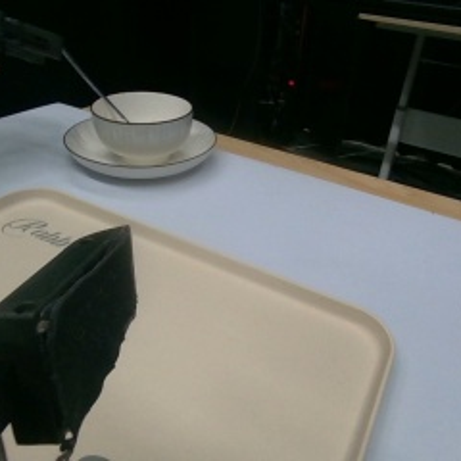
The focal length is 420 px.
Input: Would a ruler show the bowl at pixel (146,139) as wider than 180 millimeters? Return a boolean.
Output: False
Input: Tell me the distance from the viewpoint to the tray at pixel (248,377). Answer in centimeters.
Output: 26.5
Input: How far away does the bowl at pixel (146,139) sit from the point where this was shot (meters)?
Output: 0.449
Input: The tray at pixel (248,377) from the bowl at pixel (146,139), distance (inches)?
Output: 11.4
